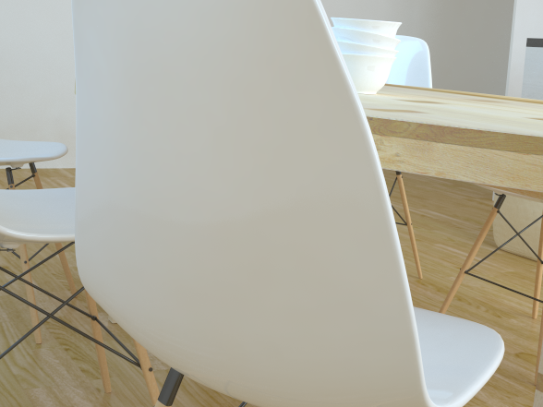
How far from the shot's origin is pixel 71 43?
483 centimetres

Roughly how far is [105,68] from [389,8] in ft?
17.9

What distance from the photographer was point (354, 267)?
0.70 metres

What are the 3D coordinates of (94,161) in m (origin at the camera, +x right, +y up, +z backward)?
(-0.18, 0.04, -0.85)

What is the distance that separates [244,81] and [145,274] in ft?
0.85

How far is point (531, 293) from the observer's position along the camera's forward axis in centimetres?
302

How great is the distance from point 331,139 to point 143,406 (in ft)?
4.39

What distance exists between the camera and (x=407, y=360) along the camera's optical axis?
72cm

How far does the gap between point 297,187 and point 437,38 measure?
5.83 m

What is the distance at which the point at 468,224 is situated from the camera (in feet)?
13.8

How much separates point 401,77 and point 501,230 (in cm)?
98

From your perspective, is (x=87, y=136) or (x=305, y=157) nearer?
(x=305, y=157)

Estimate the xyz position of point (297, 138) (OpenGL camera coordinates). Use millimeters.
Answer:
(22, 54, -677)

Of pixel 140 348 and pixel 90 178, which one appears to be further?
pixel 140 348

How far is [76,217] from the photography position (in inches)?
36.0

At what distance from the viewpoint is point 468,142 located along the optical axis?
1.01 metres

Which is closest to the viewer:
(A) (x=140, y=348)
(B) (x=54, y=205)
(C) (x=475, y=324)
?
(C) (x=475, y=324)

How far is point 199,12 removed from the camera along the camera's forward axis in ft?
2.21

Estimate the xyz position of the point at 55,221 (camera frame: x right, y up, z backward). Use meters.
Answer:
(-0.41, -0.03, -1.58)

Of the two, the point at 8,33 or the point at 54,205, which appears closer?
the point at 54,205

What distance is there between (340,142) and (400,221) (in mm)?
3543

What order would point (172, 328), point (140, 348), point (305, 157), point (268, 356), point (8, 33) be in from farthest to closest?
1. point (8, 33)
2. point (140, 348)
3. point (172, 328)
4. point (268, 356)
5. point (305, 157)

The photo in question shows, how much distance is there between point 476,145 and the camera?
100 centimetres
